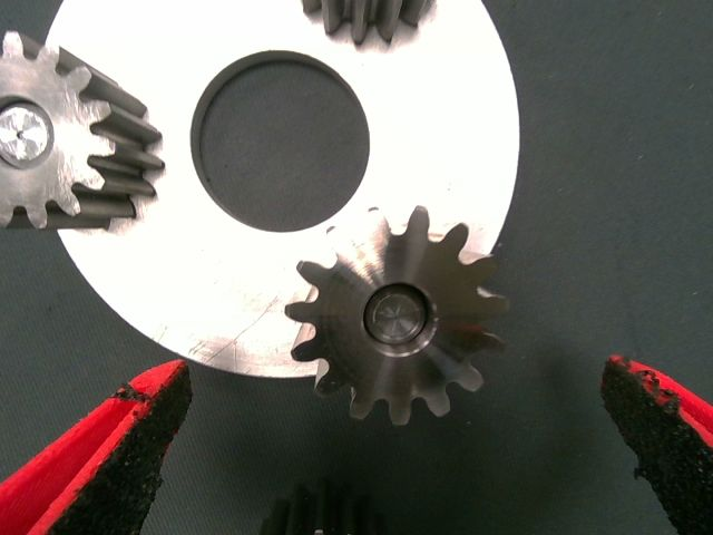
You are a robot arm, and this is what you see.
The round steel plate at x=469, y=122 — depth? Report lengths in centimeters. Close to 12.3 centimeters.
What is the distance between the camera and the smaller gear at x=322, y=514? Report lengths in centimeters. The smaller gear at x=322, y=514 sits about 12.8 centimeters away.
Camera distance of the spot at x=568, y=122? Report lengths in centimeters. 13.2 centimeters or so.
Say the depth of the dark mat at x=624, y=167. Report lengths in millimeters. It's about 134 millimeters away.
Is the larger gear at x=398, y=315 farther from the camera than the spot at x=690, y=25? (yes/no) no
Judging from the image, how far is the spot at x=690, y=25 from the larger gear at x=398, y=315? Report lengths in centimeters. ~13.2 centimeters
